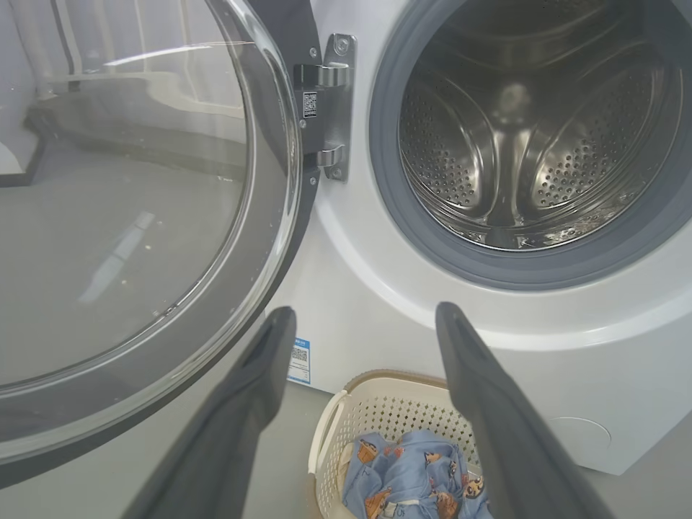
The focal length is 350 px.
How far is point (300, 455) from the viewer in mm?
510

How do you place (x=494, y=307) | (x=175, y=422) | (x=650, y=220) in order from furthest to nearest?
(x=175, y=422), (x=494, y=307), (x=650, y=220)

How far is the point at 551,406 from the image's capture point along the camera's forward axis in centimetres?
44.9

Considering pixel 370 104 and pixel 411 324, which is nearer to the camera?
pixel 370 104

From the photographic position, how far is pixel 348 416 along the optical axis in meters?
0.47

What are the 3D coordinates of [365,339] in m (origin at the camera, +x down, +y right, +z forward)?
(0.109, 0.027, 0.487)

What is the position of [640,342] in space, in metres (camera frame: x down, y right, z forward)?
(0.090, 0.319, 0.359)

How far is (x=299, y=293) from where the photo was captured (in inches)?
18.79

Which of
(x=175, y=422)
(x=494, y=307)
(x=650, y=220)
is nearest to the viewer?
(x=650, y=220)

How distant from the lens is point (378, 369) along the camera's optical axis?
19.29 inches

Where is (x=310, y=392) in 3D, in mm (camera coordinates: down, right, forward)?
(218, -58, 595)

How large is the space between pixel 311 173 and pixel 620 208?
31.0cm

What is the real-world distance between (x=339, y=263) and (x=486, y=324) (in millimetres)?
196

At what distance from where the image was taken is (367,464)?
46.3 centimetres

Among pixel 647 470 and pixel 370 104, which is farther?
pixel 647 470

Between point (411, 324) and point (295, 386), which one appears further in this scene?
point (295, 386)

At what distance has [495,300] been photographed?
41.0cm

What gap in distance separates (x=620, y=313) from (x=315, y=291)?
35.3 cm

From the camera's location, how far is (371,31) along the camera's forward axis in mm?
293

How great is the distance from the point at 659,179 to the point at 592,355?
205 mm

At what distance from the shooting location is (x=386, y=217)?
39.2 centimetres

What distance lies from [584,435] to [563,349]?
6.56 inches

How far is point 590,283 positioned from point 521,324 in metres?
0.09
